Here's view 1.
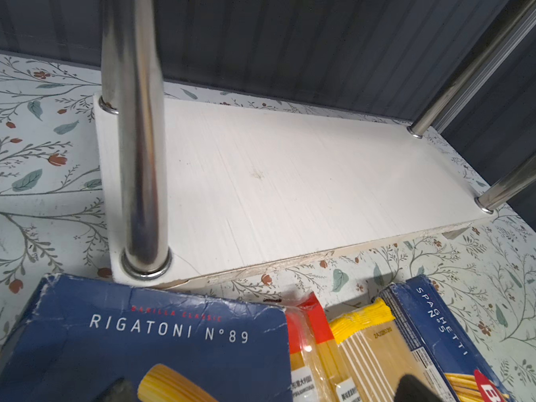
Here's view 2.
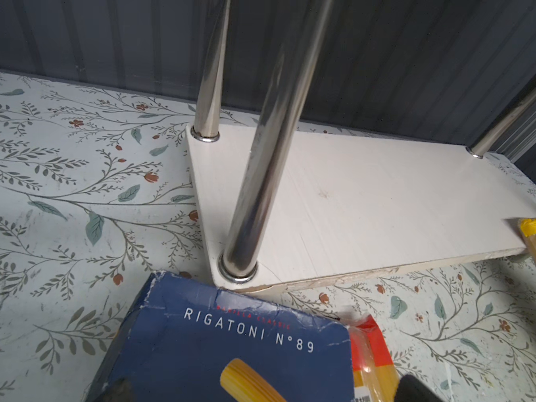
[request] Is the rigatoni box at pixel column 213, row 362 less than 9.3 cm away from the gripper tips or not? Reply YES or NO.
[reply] YES.
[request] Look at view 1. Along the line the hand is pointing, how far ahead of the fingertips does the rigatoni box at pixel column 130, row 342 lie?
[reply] 4.4 cm forward.
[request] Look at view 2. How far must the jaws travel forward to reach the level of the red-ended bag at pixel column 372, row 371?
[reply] Looks like 7.8 cm.
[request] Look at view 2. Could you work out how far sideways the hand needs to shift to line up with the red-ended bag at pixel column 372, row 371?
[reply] 8.4 cm to the right, roughly.
